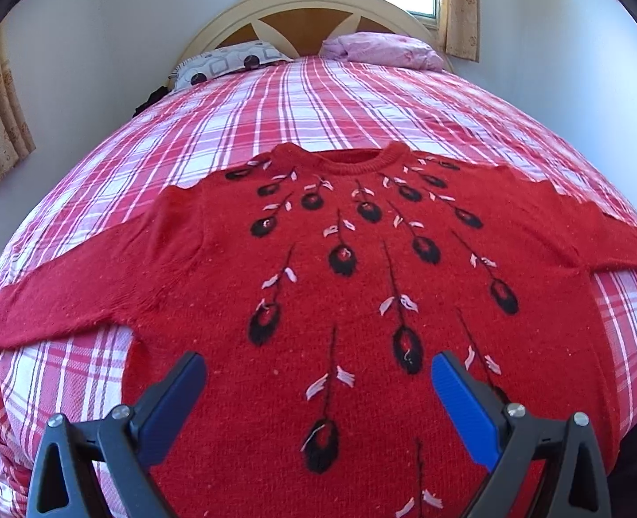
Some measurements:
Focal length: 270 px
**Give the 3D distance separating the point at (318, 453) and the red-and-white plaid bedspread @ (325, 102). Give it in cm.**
51 centimetres

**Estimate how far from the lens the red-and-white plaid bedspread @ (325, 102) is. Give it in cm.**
45 centimetres

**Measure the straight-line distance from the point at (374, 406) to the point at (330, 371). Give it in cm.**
3 centimetres

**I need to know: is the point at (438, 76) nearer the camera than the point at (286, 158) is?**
nope

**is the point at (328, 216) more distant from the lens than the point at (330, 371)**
yep

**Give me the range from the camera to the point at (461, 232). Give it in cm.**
18 centimetres

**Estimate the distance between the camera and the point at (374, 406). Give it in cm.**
11 centimetres

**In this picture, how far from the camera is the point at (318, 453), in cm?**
10 centimetres

